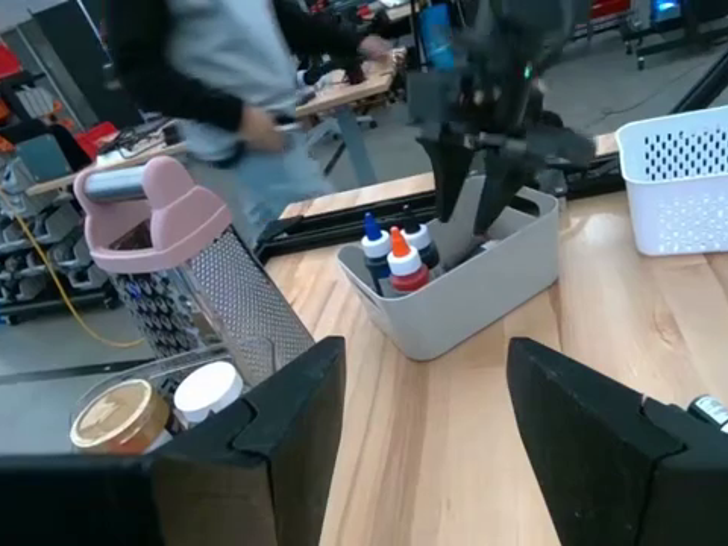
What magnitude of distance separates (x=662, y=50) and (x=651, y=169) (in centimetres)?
371.1

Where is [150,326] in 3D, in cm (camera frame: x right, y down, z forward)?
(-18.1, 4.6, 42.5)

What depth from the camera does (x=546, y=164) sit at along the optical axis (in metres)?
0.350

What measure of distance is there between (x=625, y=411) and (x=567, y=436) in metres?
0.012

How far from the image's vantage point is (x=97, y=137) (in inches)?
97.73

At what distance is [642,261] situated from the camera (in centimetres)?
45.7

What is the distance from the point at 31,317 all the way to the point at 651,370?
3.546 meters

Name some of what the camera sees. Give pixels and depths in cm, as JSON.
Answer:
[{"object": "small grey bin", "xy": [495, 284], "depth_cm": 42.6}]

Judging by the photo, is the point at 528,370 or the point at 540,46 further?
the point at 540,46

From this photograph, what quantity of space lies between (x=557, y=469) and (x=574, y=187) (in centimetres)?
56.5

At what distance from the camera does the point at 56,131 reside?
2.304 metres

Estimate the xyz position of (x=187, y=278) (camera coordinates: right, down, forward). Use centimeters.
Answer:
(-13.0, 0.4, 36.9)

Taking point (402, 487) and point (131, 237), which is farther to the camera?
point (131, 237)

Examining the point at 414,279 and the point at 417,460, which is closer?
the point at 417,460

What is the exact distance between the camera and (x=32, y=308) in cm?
299.4

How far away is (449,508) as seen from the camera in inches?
12.63

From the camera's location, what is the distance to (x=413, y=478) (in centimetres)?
35.0

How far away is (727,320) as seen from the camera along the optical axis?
0.369 meters
